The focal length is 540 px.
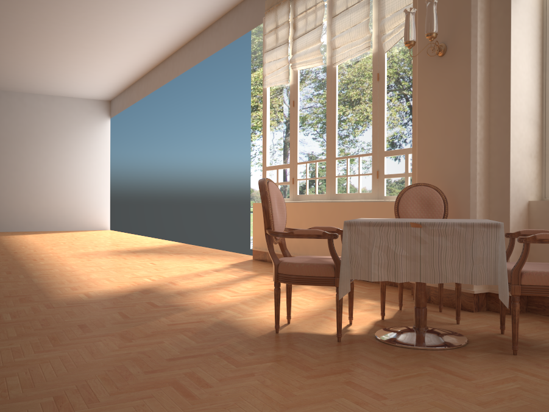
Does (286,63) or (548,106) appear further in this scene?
(286,63)

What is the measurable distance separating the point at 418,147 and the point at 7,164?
46.1ft

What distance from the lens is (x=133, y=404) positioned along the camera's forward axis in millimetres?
2042

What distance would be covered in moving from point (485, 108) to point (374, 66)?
190 centimetres

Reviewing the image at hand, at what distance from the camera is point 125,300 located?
14.1 feet

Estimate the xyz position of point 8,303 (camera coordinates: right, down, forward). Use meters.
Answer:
(-2.03, 0.75, 4.12)

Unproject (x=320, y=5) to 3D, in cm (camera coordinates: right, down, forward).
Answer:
(55, -237, 641)

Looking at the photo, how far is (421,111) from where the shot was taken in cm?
431

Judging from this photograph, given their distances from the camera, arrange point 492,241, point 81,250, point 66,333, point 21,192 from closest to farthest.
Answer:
point 492,241
point 66,333
point 81,250
point 21,192

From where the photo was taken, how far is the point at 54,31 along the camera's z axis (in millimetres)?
10080

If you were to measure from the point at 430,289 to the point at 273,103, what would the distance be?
407 centimetres

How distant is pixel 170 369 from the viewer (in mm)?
2480

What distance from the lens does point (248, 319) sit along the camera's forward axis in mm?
3604

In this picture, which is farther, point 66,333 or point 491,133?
point 491,133

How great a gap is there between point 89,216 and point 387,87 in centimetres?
1300

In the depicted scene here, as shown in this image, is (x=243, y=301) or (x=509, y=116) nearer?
(x=509, y=116)

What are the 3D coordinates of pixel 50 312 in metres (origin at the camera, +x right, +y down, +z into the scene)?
(-1.58, 0.75, 3.80)

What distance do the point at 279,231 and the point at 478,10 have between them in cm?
218

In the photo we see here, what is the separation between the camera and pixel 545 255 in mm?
3761

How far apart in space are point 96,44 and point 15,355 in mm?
9364

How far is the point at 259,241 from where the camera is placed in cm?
749

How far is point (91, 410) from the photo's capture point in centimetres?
198

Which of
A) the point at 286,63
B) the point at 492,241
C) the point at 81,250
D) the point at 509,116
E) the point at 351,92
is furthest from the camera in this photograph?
the point at 81,250
